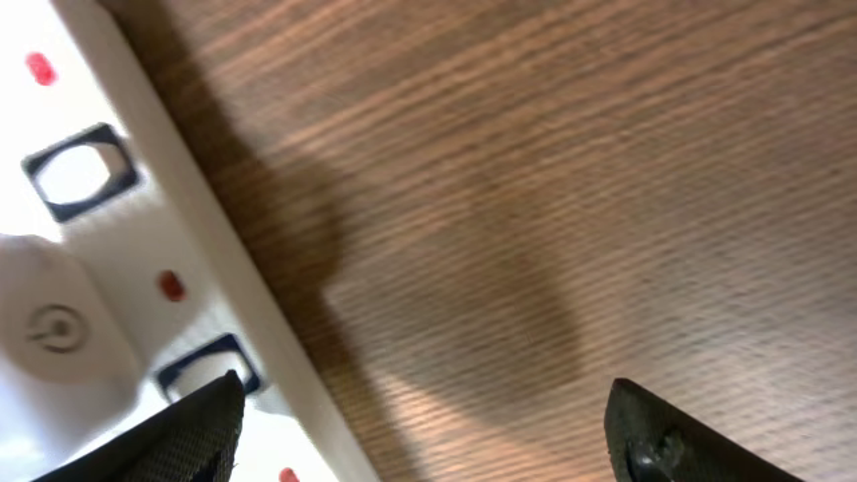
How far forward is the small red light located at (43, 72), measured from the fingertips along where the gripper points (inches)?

roughly 1.1 in

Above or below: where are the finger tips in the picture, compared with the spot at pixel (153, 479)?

above

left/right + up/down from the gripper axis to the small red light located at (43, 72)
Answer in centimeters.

left by 8.3 cm; up by 6.5 cm

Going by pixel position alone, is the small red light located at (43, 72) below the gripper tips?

no

